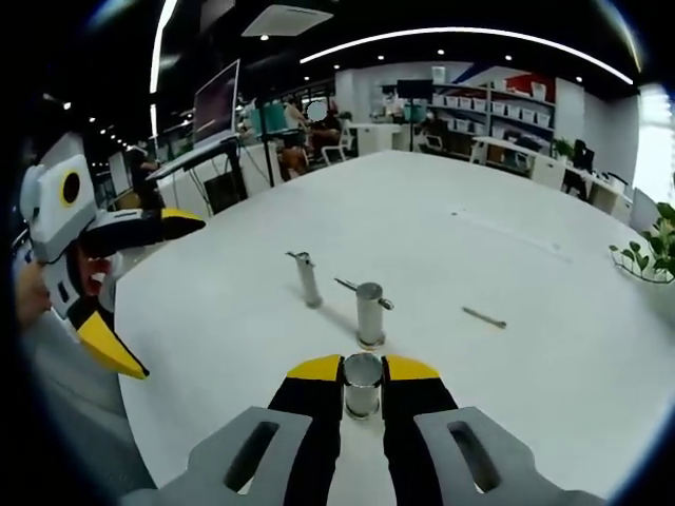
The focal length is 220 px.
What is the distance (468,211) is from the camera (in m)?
0.403

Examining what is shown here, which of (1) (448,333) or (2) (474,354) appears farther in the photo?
(1) (448,333)

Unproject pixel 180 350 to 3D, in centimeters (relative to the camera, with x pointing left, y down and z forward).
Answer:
(18.9, 10.3, 17.7)

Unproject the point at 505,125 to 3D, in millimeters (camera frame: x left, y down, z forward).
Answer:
(-3178, -2724, 3213)

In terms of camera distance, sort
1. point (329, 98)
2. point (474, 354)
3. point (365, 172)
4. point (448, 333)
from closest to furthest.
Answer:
1. point (474, 354)
2. point (448, 333)
3. point (365, 172)
4. point (329, 98)

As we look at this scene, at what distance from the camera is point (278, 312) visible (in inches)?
8.92

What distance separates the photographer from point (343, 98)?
4866 mm

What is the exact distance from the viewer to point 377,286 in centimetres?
15.9

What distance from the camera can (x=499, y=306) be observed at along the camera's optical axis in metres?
0.208

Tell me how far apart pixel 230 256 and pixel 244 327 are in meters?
0.156

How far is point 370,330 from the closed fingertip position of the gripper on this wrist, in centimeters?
4.8

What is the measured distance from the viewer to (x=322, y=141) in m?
2.181

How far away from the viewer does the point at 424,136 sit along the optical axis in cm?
367.5

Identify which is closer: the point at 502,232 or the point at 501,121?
the point at 502,232

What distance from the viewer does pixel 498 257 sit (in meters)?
0.277

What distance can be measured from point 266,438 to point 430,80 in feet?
13.838

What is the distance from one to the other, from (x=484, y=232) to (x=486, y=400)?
286 millimetres

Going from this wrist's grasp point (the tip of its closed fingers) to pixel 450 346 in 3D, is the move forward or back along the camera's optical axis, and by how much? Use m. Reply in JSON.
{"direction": "forward", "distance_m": 0.053}

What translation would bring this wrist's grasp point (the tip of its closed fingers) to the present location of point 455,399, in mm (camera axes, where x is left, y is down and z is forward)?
(-77, 50, 12)

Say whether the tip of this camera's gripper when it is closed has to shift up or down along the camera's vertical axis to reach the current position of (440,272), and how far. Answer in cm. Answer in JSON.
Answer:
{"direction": "up", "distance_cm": 4.3}

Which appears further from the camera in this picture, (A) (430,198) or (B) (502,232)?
(A) (430,198)

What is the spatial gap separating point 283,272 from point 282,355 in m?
0.124

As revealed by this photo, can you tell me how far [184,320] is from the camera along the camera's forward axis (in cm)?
21.2

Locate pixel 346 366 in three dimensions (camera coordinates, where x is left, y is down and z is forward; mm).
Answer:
(3, 55, 103)

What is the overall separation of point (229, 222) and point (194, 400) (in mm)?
376

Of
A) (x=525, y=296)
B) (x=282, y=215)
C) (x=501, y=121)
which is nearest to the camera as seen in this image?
(x=525, y=296)

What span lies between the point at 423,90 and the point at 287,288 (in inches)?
158.02
